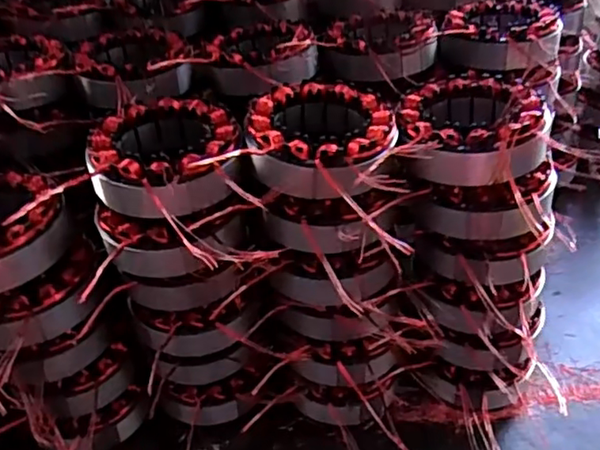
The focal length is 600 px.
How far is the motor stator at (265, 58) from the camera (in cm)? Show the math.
Opposite edges: (209, 69), (317, 47)
Real span ≈ 8.4 cm
Span in pixels = √((317 − 209)² + (69 − 47)²) = 110 px
Depth = focal length × real span / span in pixels = 600 × 8.4 / 110 = 45.8 cm
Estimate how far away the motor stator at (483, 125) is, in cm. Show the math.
Opposite edges: (397, 122), (552, 122)
Real span ≈ 9.2 cm
Span in pixels = 552 − 397 = 155 px
Depth = focal length × real span / span in pixels = 600 × 9.2 / 155 = 35.6 cm
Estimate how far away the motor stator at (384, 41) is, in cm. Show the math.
Opposite edges: (322, 52), (437, 42)
Real span ≈ 9.0 cm
Span in pixels = √((437 − 322)² + (52 − 42)²) = 115 px
Depth = focal length × real span / span in pixels = 600 × 9.0 / 115 = 47.0 cm
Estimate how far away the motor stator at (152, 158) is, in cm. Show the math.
Opposite edges: (86, 147), (237, 147)
Real span ≈ 8.8 cm
Span in pixels = 237 − 86 = 151 px
Depth = focal length × real span / span in pixels = 600 × 8.8 / 151 = 35.0 cm
